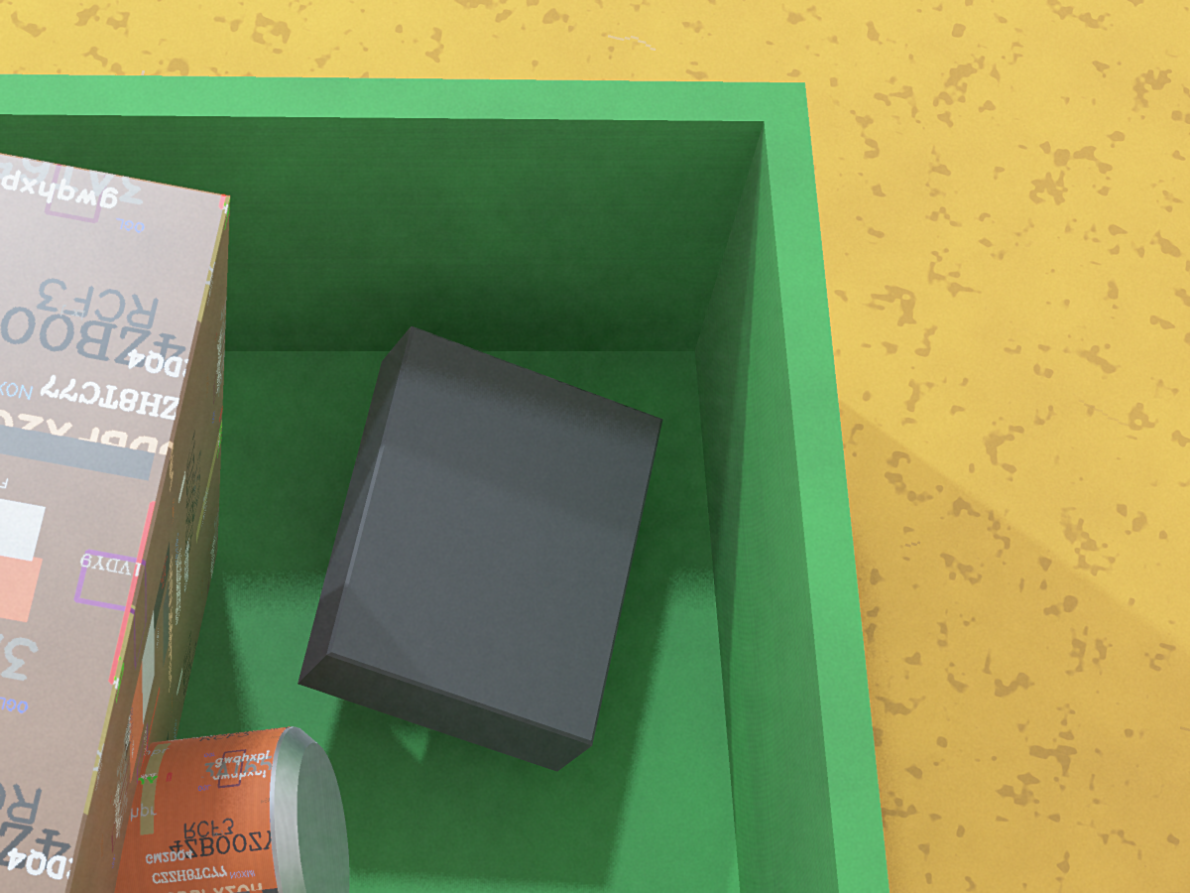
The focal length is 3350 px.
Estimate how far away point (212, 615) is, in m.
0.85
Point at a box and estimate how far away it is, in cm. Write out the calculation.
Location: (483, 552)
Opposite edges: (440, 731), (534, 371)
Size in pixels = sqrt((534 - 440)^2 + (731 - 371)^2) = 372 px
Physical size: about 9.3 cm
Distance from the camera = focal length * physical size / size in pixels = 3350 * 9.3 / 372 = 83.8 cm
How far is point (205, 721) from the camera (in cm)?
84.0
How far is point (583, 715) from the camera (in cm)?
81.1
